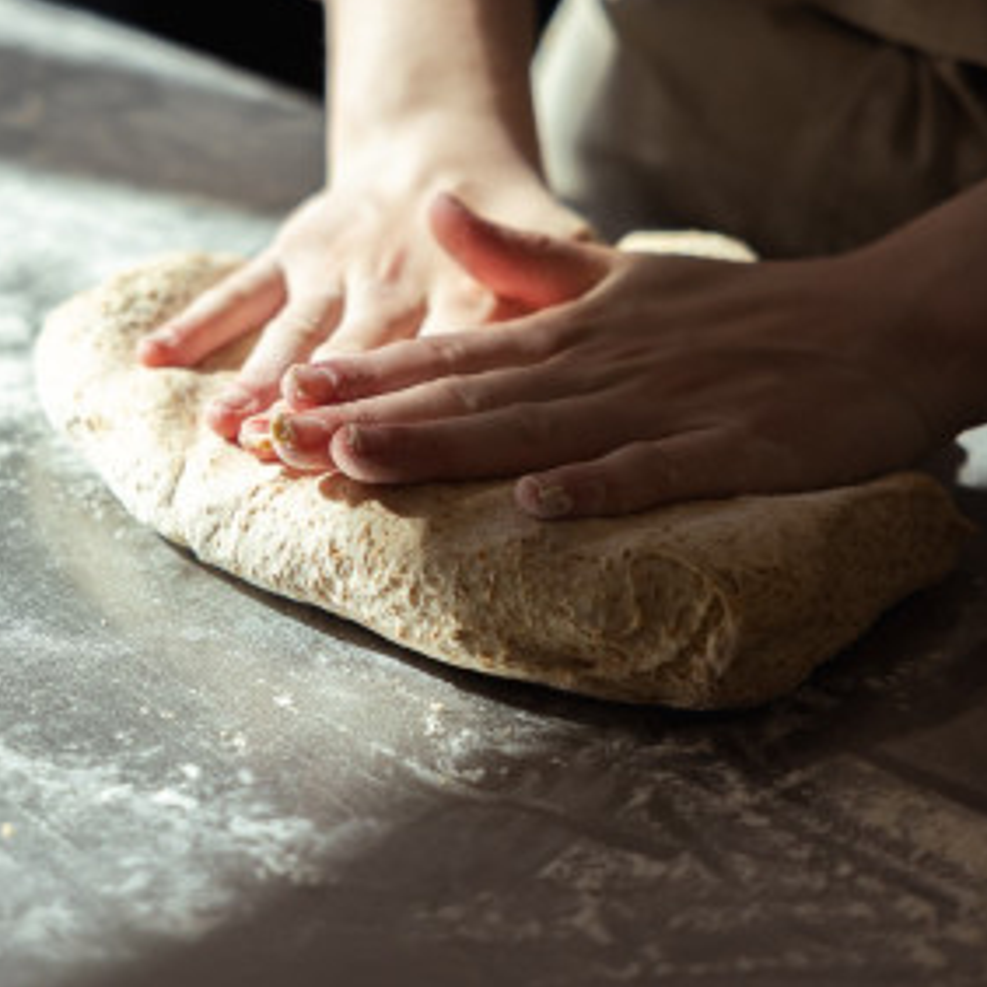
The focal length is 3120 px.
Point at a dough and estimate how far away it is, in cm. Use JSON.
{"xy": [477, 544], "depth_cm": 92.9}
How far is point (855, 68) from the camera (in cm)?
115.1
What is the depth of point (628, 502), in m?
0.94
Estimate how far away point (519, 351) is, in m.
1.00
